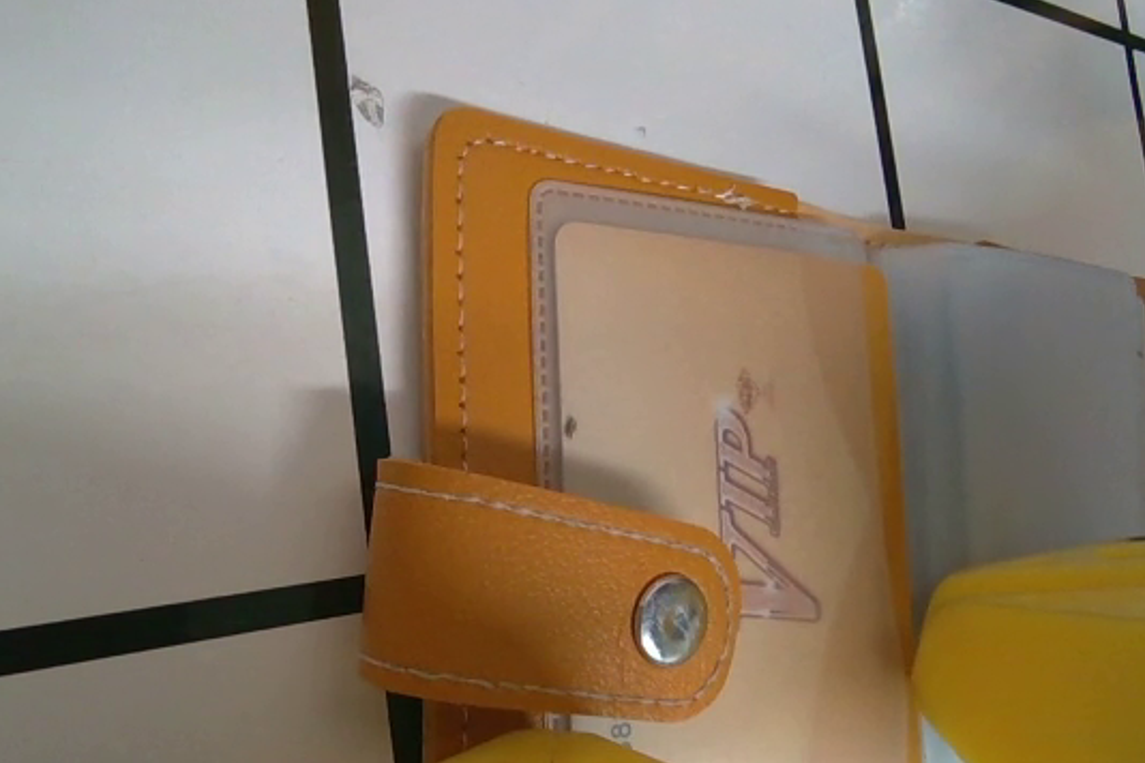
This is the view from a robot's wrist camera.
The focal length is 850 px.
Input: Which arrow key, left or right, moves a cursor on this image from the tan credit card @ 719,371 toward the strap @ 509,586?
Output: Left.
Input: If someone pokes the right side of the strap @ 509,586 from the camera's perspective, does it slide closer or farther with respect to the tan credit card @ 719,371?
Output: Farther.
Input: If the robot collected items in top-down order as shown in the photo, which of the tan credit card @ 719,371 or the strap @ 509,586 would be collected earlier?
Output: The tan credit card.
